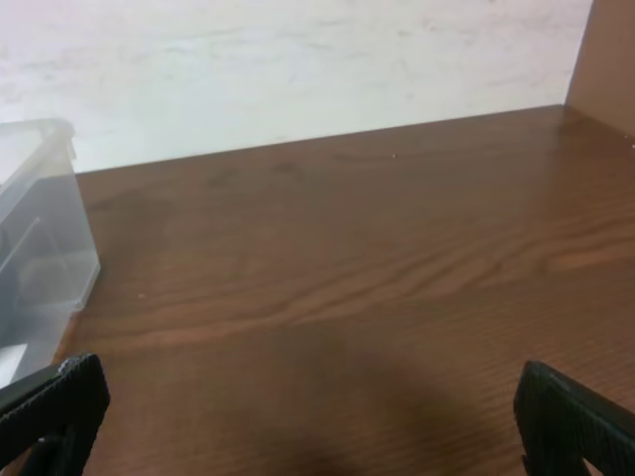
Centering the tool tip on the container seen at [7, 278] calls for a sideways translation of 182 mm to the left.
The gripper's remaining advance to be level with the container is 152 mm.
